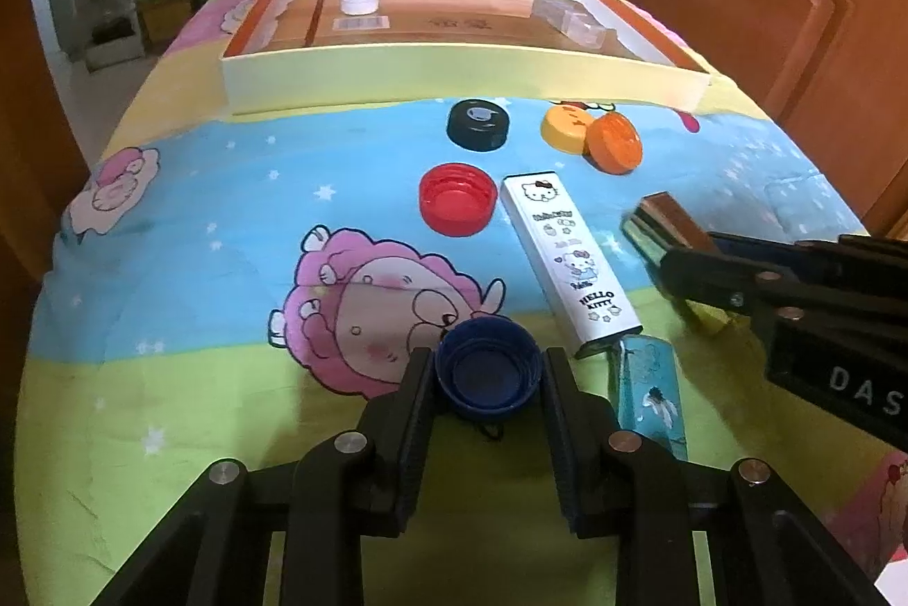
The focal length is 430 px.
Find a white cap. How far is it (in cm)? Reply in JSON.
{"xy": [354, 3], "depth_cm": 27.9}
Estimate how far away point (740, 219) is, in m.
0.21
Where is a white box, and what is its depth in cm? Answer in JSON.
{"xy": [589, 305], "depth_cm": 14.2}
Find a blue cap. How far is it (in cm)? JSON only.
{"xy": [489, 361], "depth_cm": 12.1}
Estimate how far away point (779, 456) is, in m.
0.12
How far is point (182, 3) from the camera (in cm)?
110.1
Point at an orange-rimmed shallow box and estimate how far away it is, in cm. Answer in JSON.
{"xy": [455, 26], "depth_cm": 29.0}
